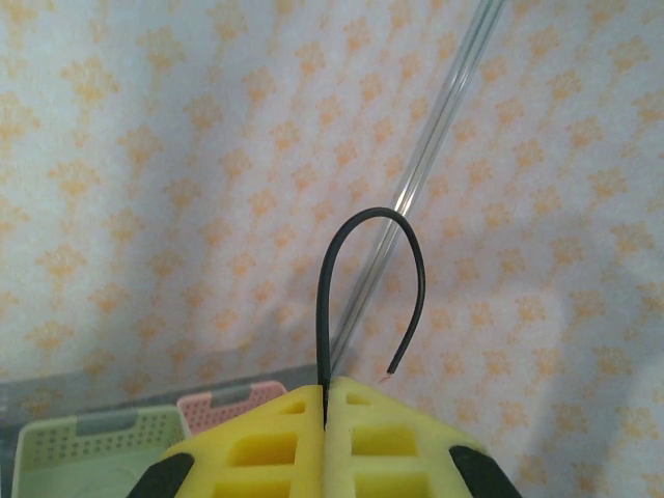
The estimated depth of the spot at (436, 322) from the camera is 0.868 meters.
The z-distance from the camera to the spot at (449, 441) is 0.064 meters.
Of the pair the spot at (615, 213) and the spot at (48, 39), the one farther out is the spot at (615, 213).
Measured in 3D, the distance from the spot at (615, 213) to the spot at (149, 330) is 0.789 meters.
Of the spot at (149, 330) and the spot at (295, 369), the camera is farther from the spot at (295, 369).
